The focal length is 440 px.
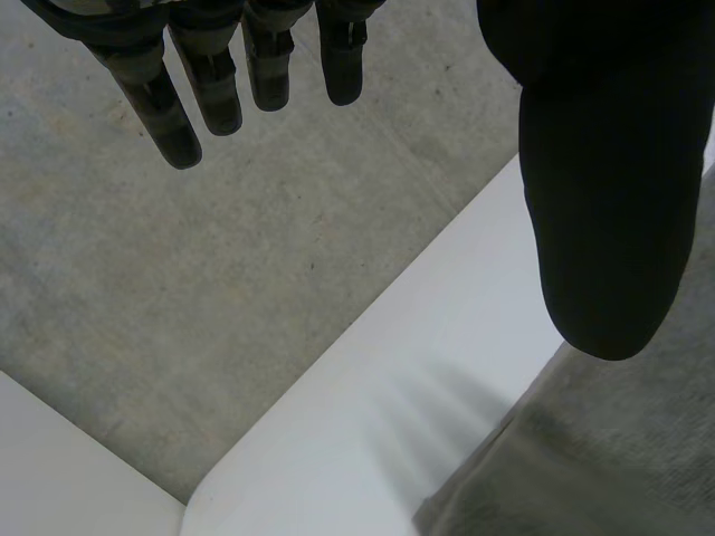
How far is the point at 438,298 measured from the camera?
0.501 metres

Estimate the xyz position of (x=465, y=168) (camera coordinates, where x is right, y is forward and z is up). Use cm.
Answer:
(16.1, 66.2, 15.7)

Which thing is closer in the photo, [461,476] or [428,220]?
[461,476]

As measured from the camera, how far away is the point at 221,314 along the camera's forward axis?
59.6 cm

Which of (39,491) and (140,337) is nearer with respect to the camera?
(39,491)

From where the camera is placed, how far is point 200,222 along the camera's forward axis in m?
0.576

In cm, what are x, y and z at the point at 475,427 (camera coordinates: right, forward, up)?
(8.0, 30.1, -10.7)

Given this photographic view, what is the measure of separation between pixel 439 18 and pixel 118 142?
18.51 inches

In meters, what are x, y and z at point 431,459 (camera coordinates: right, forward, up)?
(0.052, 0.309, -0.133)

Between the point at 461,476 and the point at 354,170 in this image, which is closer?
the point at 461,476

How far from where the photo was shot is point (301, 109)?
1.946 feet

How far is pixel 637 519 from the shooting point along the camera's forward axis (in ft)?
0.598

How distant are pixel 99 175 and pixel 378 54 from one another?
0.401 m

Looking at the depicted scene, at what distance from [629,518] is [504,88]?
0.623m

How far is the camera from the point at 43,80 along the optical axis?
516mm

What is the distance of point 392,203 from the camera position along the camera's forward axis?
0.639 meters

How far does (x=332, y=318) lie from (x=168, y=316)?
0.727ft

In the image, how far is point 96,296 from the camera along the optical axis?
55.5cm

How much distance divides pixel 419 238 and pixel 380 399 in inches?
11.67

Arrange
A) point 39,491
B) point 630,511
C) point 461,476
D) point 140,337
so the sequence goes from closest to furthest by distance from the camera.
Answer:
point 630,511 → point 461,476 → point 39,491 → point 140,337

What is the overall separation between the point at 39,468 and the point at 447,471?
0.436 meters

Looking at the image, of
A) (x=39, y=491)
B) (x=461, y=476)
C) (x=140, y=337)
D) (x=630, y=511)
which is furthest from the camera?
(x=140, y=337)

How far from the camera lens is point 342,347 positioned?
599 millimetres
